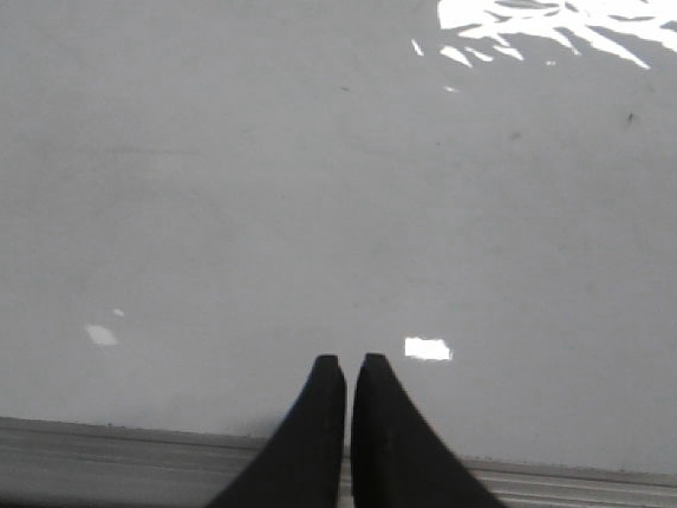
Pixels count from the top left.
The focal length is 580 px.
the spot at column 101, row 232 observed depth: 16.8 cm
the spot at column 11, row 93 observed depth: 16.9 cm
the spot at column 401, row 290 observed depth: 16.3 cm
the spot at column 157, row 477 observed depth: 16.2 cm
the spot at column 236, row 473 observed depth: 16.5 cm
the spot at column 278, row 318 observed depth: 16.5 cm
